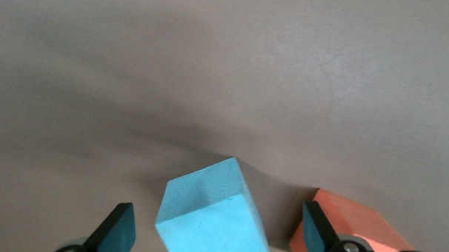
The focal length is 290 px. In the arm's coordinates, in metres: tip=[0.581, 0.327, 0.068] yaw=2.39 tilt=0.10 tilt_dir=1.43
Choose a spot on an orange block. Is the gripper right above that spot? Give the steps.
Orange block: at (348, 227)
Spot straight below the gripper: (219, 169)
Gap right in the image ≈ 0.087 m
Gap up in the image ≈ -0.033 m
Image right, in the arm's axes = (cos(yaw), sin(yaw)) = (cos(2.39), sin(2.39)) = (-0.731, 0.683)
Image up, in the arm's axes = (-sin(yaw), cos(yaw)) = (-0.683, -0.731)
Move = gap right * image right + gap up * image up = 0.087 * (-0.731, 0.683) + (-0.033) * (-0.683, -0.731) = (-0.041, 0.084) m
Goal = tip + move = (0.581, 0.327) + (-0.041, 0.084) = (0.540, 0.411) m
Distance to move = sqrt((-0.041)^2 + 0.084^2) = 0.093 m
Lined up (within 0.02 m)? 0.093 >= 0.02, so no
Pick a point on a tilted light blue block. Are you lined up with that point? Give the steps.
Tilted light blue block: at (213, 225)
Spot straight below the gripper: (219, 169)
Gap right in the image ≈ -0.004 m
Gap up in the image ≈ -0.022 m
Image right, in the arm's axes = (cos(yaw), sin(yaw)) = (cos(2.39), sin(2.39)) = (-0.731, 0.683)
Image up, in the arm's axes = (-sin(yaw), cos(yaw)) = (-0.683, -0.731)
Move = gap right * image right + gap up * image up = -0.004 * (-0.731, 0.683) + (-0.022) * (-0.683, -0.731) = (0.018, 0.013) m
Goal = tip + move = (0.581, 0.327) + (0.018, 0.013) = (0.599, 0.340) m
Distance to move = sqrt(0.018^2 + 0.013^2) = 0.022 m
Lined up (within 0.02 m)? 0.022 >= 0.02, so no
